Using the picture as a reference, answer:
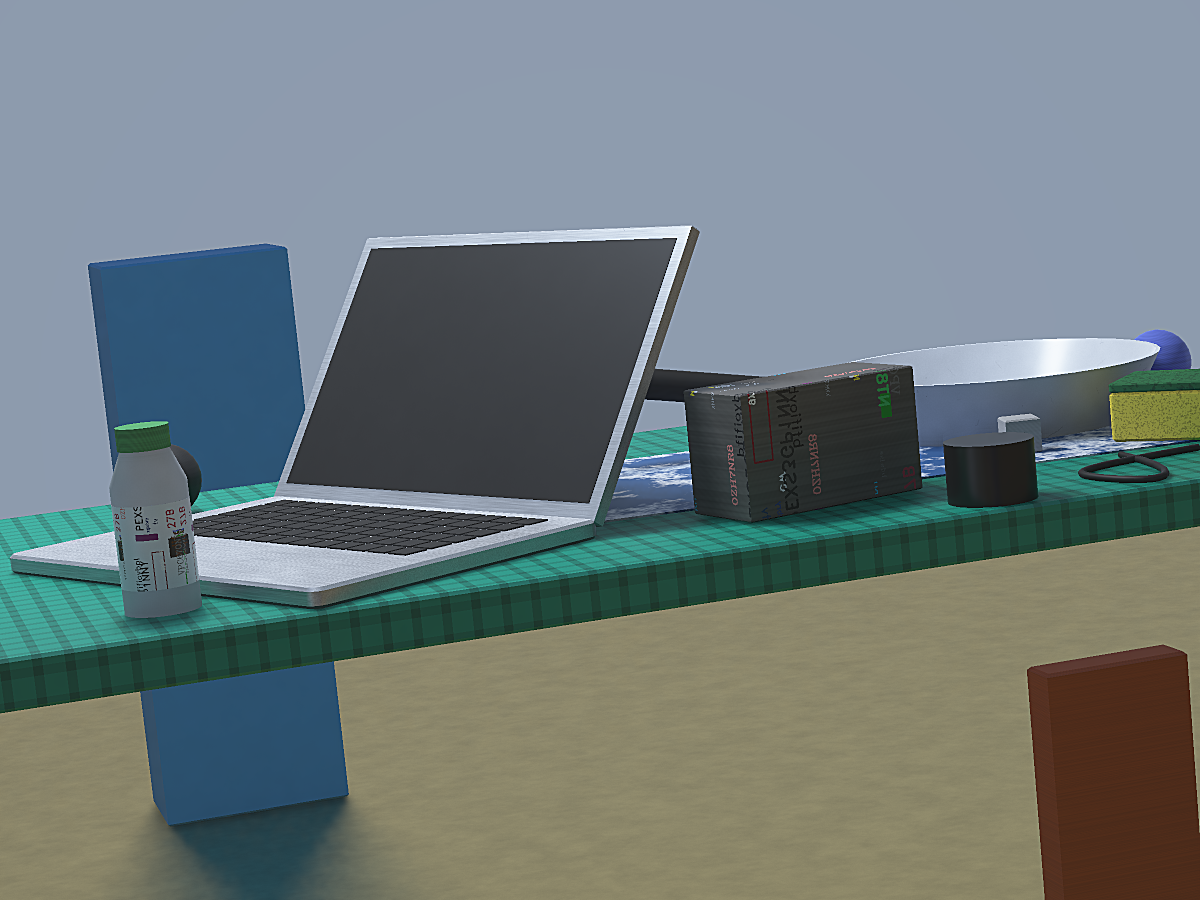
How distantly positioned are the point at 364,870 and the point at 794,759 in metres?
0.840

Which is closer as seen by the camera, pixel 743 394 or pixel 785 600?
pixel 743 394

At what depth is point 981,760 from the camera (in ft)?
15.262

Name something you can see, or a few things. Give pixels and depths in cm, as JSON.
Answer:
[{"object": "box", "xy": [803, 440], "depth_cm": 164.2}, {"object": "bottle", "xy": [153, 524], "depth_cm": 151.2}]

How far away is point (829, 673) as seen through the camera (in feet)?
17.773

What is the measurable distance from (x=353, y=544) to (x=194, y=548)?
118 millimetres

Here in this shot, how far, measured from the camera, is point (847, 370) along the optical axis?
5.538 feet

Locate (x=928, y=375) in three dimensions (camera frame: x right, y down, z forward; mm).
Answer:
(244, -55, 2040)

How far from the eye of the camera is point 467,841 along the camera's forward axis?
4.464 metres

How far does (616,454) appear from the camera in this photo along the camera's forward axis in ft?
5.385

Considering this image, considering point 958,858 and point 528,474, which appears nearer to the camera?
point 528,474

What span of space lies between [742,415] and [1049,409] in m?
0.309

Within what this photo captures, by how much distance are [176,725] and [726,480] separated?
10.559ft

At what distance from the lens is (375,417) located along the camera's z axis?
1.819m

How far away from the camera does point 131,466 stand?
1.513 metres

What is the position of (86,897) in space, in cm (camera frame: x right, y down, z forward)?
(-81.6, 71.1, 435.8)

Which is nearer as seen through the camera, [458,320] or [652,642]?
[458,320]

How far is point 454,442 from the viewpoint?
1751 millimetres
